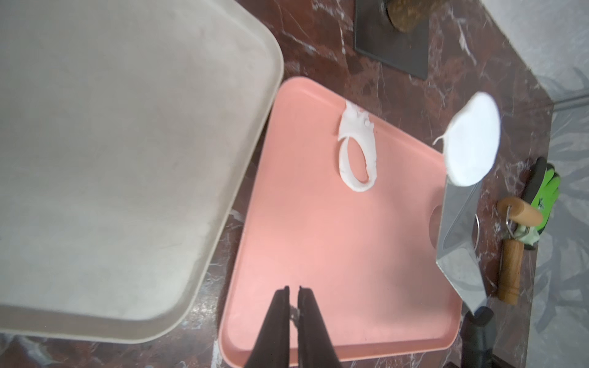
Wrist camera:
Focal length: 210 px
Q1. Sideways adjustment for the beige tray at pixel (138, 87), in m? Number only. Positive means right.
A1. -0.120

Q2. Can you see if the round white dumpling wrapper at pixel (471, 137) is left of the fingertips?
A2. no

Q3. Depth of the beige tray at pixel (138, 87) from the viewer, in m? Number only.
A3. 0.160

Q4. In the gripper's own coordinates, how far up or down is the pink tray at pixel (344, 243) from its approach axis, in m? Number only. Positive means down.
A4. 0.083

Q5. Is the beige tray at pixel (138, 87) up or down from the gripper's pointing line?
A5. up

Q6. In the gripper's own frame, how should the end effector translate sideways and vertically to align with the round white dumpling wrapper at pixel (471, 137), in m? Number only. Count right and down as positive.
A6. [0.120, -0.051]

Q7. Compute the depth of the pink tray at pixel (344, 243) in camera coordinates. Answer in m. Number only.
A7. 0.245

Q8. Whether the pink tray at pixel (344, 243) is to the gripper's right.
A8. yes

